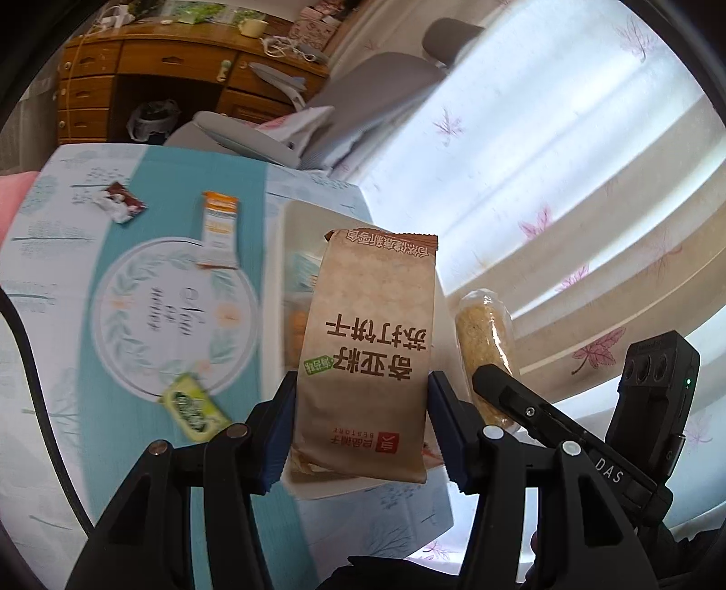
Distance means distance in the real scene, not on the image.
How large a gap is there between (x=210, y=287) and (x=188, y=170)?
0.720 feet

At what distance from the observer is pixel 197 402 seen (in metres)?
0.222

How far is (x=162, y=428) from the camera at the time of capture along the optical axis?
202 mm

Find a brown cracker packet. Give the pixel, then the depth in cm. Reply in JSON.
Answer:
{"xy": [369, 358], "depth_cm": 11.7}

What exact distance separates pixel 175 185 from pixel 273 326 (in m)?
0.292

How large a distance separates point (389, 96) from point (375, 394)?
0.599 m

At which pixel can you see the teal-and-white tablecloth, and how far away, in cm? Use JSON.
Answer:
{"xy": [254, 190], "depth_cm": 40.2}

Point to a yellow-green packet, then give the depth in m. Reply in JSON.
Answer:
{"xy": [194, 407], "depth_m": 0.219}

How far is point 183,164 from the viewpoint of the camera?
34.0cm

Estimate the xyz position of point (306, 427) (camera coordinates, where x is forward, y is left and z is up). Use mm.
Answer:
(105, 22, -48)

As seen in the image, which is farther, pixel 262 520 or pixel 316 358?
pixel 262 520

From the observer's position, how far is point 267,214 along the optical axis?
0.396 metres

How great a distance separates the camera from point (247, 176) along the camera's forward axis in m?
0.406

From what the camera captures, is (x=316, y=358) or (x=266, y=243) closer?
(x=316, y=358)

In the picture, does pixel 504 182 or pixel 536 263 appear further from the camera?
pixel 504 182

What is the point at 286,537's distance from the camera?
0.213 m

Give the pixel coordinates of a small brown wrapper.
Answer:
(120, 202)

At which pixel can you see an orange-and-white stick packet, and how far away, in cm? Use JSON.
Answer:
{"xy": [218, 228], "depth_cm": 31.4}

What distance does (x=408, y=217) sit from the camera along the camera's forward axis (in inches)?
19.65

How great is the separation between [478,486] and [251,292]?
0.322m

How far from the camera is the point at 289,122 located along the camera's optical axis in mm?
587

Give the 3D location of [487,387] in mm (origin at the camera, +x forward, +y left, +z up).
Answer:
(136, -68, -43)
